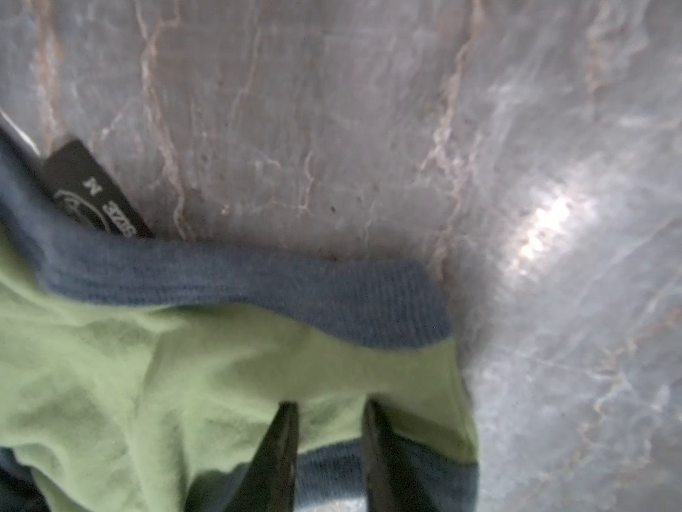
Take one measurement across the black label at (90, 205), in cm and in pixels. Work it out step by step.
True size ≈ 1.5 cm
Edge pixels: (74, 218), (115, 185)
Size in pixels = √((115 − 74)² + (218 − 185)²) = 53 px
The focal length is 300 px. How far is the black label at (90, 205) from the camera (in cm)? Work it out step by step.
Depth = focal length × true size ÷ size in pixels = 300 × 1.5 ÷ 53 = 8.5 cm
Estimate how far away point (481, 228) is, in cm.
6.7
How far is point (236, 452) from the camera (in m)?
0.103
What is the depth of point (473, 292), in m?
0.073
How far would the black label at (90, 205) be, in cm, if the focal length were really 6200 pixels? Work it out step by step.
Depth = focal length × true size ÷ size in pixels = 6200 × 1.5 ÷ 53 = 175.5 cm
